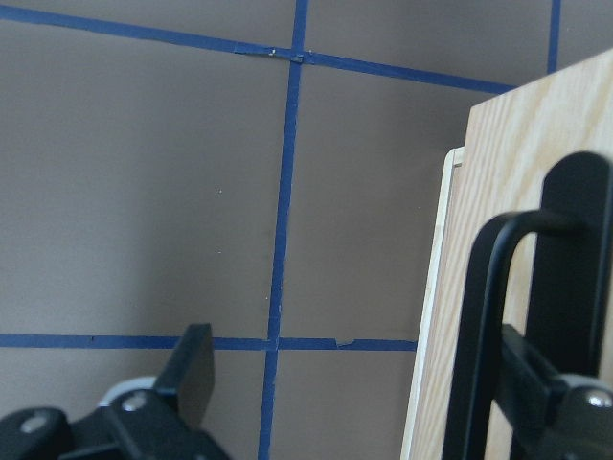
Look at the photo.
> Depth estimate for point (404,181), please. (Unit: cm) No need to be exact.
Along the camera's viewing axis, point (404,181) is 39 centimeters out.
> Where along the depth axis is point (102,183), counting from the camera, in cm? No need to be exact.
From the viewpoint of this photo, point (102,183) is 34 centimeters away.
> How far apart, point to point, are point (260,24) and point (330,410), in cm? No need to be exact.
From point (260,24) to point (330,410) it is 33 centimeters.
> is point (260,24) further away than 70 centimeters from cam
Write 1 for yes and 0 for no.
0
